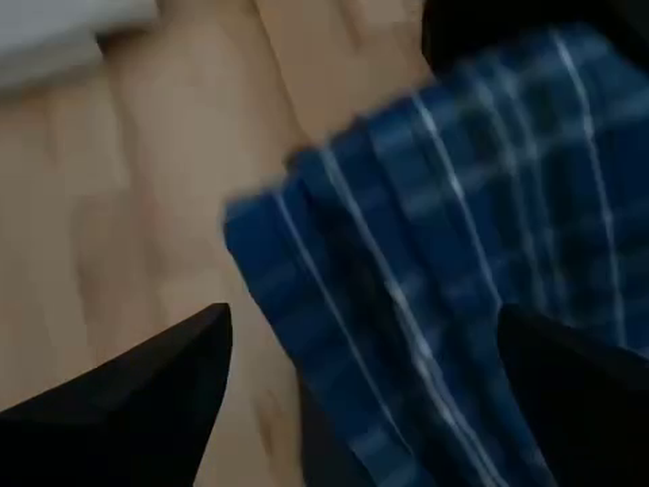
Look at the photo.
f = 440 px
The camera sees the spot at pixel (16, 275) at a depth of 30 centimetres.
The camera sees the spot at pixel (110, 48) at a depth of 37 centimetres.
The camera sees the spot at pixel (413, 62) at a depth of 40 centimetres.
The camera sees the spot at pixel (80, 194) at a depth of 33 centimetres.
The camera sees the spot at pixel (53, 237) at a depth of 31 centimetres.
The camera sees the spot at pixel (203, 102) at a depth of 36 centimetres.
